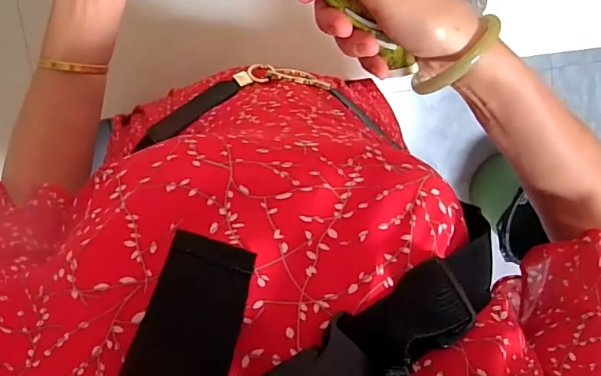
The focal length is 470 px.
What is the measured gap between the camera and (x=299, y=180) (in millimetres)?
217

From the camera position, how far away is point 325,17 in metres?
0.26

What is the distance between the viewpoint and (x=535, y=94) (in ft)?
0.82

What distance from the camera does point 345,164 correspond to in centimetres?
23.0

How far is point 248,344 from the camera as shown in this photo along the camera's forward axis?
0.17 meters

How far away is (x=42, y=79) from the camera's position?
0.31 m

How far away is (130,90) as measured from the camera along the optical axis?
0.53m
